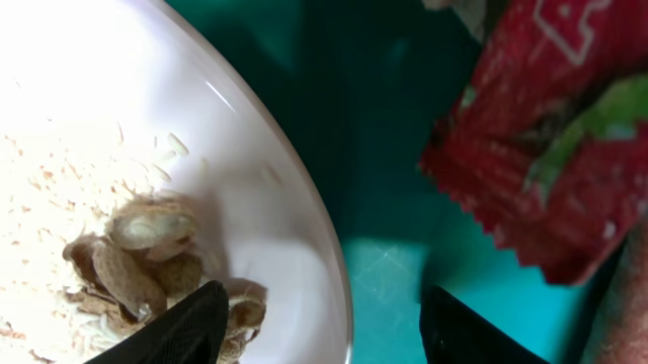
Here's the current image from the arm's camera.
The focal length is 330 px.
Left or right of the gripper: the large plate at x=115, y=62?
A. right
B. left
B
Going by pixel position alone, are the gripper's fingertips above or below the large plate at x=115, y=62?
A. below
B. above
A
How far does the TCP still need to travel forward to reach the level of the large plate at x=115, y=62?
1.0 centimeters
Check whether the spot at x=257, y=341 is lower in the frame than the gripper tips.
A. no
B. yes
B
